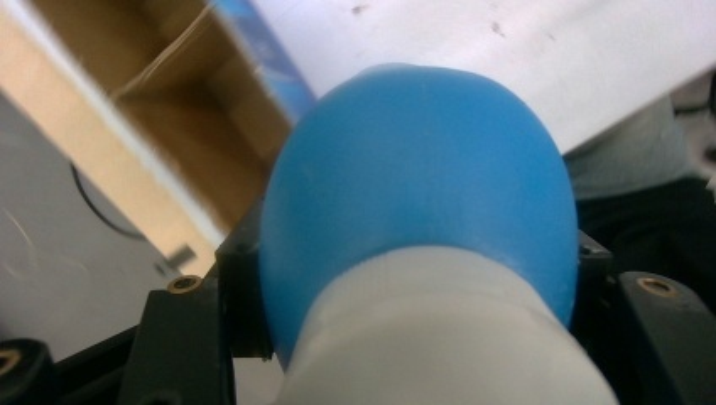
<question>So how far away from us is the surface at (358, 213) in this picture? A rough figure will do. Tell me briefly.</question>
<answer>Close to 8 cm.</answer>
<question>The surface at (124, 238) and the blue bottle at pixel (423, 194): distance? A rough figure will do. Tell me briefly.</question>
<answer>Around 136 cm, point to point.</answer>
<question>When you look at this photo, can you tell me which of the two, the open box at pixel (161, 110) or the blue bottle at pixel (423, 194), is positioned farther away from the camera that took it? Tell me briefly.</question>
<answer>The open box is further away.</answer>
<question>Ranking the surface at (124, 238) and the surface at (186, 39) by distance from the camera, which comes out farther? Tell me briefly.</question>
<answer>The surface at (124, 238), I'd say.</answer>
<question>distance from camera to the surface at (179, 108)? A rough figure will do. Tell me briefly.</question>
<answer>It's roughly 32 cm from the lens.</answer>
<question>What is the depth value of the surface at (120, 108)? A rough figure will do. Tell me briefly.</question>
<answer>Estimated at 25 cm.</answer>
